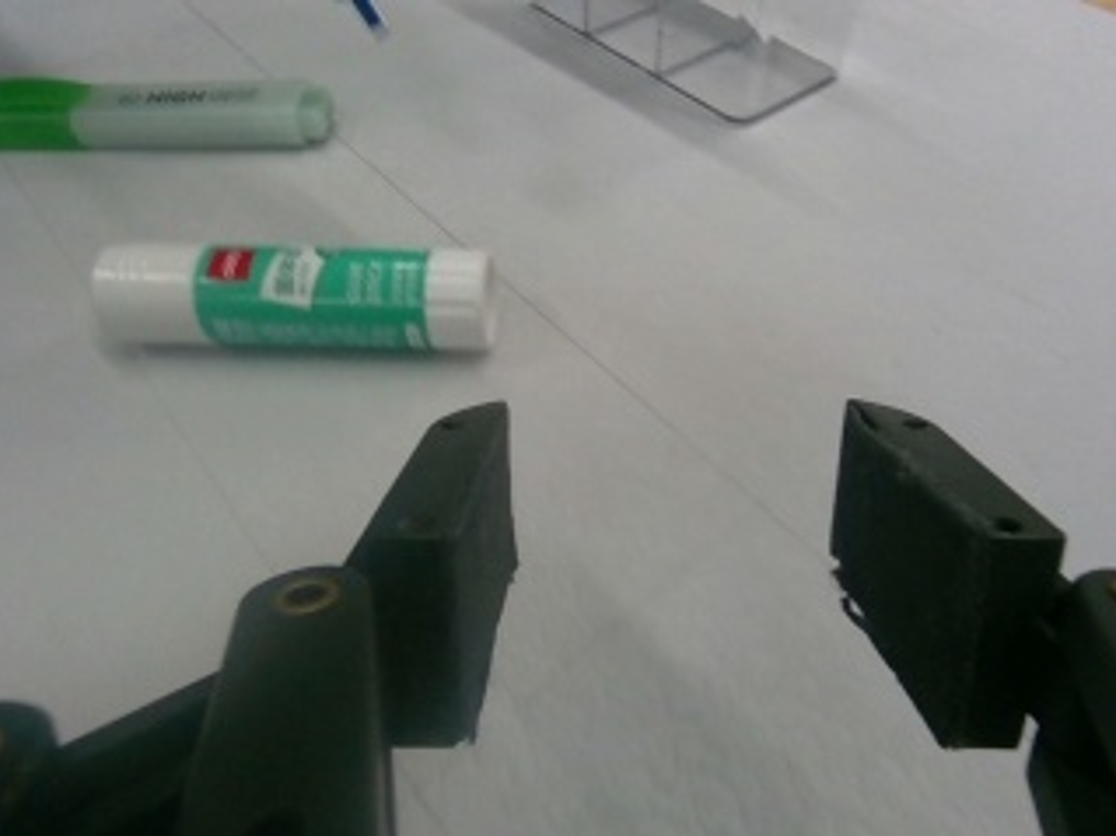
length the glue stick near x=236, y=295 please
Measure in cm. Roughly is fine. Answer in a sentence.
The longest side of the glue stick near x=236, y=295 is approximately 10 cm.
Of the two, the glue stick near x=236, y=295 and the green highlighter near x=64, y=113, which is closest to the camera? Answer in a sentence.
From the camera's viewpoint, the closer of the glue stick near x=236, y=295 and the green highlighter near x=64, y=113 is the glue stick.
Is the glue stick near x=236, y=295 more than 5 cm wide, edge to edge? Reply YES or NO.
NO
